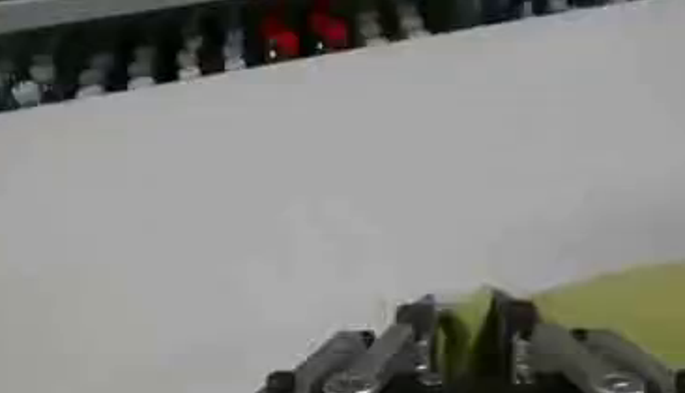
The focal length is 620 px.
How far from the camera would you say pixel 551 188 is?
0.277 m

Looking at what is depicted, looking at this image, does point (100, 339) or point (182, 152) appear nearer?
point (100, 339)

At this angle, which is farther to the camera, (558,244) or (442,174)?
(442,174)

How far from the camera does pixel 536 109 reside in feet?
1.083

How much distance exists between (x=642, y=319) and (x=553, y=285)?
1.65 inches

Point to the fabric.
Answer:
(470, 322)

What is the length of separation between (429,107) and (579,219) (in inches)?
4.86

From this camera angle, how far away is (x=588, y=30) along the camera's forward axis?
15.60 inches

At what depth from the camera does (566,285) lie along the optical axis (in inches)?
8.96

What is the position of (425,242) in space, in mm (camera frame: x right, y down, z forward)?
(36, 19, 264)

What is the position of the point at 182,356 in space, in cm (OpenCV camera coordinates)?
(-5.7, 5.8, 24.0)

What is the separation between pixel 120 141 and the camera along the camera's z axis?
0.375m

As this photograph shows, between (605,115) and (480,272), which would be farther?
(605,115)

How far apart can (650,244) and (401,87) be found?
185 mm

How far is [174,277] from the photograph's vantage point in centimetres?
27.5

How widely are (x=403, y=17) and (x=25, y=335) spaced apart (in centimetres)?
86.3

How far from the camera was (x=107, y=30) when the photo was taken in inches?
43.82

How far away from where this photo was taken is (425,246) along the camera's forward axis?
0.859 feet
